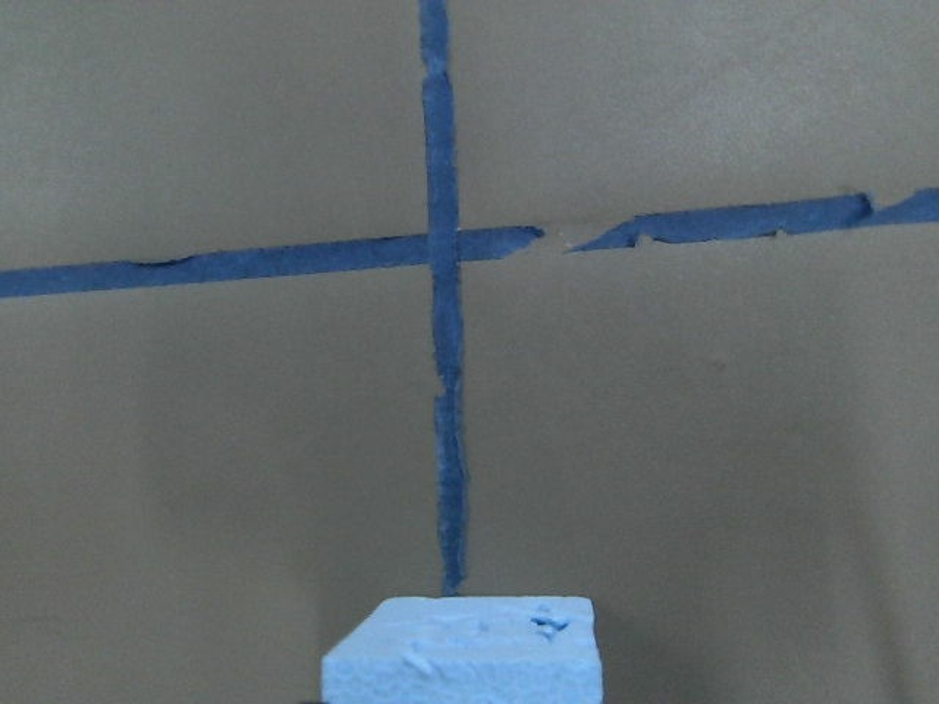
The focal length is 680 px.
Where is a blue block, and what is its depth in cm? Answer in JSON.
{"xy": [455, 649], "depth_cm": 14.8}
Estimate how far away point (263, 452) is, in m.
0.22
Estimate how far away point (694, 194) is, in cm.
20.6
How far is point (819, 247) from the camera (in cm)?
19.9
